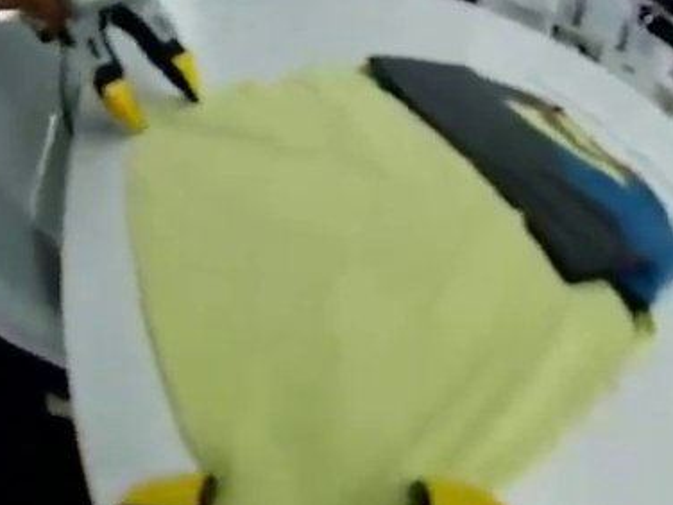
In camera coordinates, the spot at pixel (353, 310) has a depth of 0.159m.
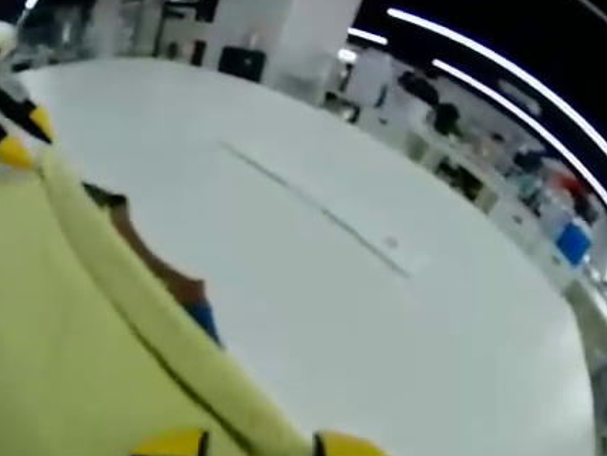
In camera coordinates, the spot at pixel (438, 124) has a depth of 4.491m.
